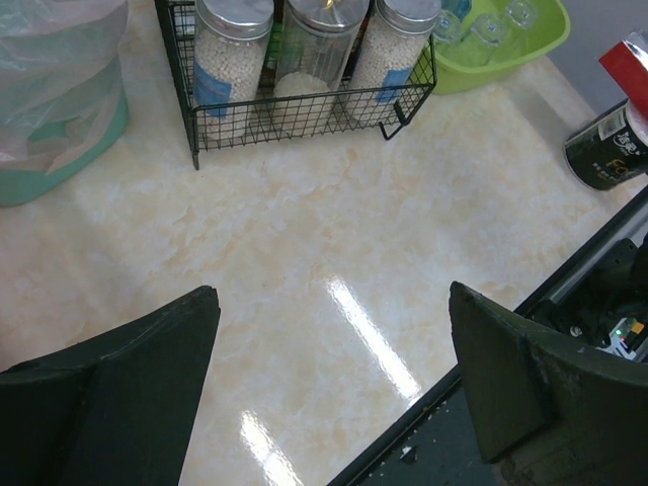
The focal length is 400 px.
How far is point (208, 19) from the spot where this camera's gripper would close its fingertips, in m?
0.25

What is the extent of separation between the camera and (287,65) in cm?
36.5

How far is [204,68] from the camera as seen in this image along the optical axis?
33.2 cm

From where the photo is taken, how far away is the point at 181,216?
0.42m

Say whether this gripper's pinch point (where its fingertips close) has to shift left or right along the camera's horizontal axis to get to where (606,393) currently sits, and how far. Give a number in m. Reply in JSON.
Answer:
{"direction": "right", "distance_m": 0.043}

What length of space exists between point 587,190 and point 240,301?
53.1 centimetres

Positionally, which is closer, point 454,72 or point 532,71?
point 454,72

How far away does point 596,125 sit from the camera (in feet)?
1.81

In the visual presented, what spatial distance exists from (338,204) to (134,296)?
0.24 meters

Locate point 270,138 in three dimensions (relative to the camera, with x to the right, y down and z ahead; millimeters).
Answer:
(-70, -126, 471)

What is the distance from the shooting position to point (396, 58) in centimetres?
37.8

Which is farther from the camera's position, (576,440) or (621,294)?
(621,294)

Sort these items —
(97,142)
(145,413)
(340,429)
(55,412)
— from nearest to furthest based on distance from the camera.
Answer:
(55,412)
(145,413)
(97,142)
(340,429)

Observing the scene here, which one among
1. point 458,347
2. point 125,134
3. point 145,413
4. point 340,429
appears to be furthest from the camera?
point 125,134

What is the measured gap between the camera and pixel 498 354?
0.337 feet

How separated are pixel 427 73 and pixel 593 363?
0.43 meters

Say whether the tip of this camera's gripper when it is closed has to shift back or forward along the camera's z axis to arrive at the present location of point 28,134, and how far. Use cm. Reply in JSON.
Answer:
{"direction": "forward", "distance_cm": 12.5}

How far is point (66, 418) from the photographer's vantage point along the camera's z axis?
6.6cm

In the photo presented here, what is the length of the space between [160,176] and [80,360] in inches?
15.29

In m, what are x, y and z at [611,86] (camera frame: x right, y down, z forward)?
(0.465, -0.259, 0.644)

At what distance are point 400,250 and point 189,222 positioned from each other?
24.3 centimetres

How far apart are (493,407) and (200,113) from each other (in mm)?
345

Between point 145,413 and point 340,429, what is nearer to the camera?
point 145,413

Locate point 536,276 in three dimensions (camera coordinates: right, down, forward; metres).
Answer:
(0.272, 0.044, 0.517)

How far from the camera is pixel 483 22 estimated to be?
534 mm

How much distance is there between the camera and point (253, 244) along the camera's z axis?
43.4 centimetres

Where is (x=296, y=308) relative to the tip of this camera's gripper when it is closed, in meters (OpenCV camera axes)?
(-0.036, 0.050, 0.275)
